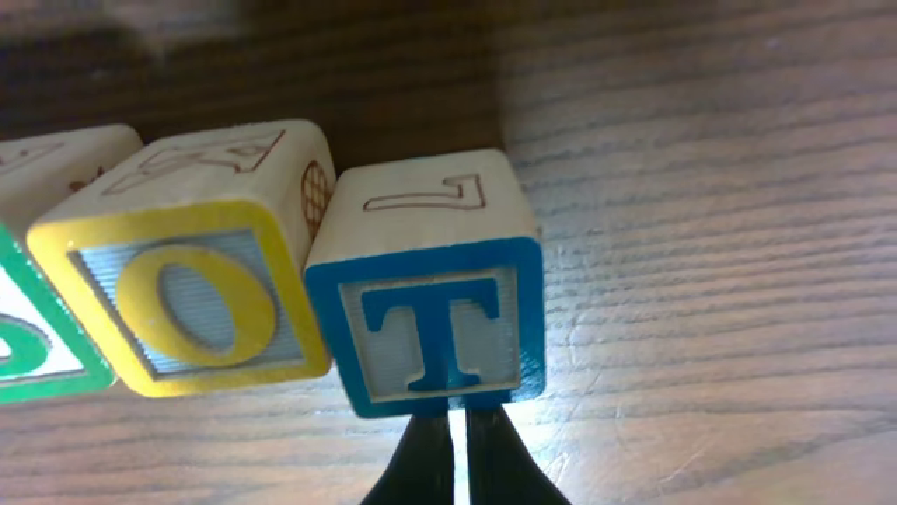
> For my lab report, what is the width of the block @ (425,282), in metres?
Something like 0.029m.
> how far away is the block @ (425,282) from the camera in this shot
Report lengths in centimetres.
5.7cm.
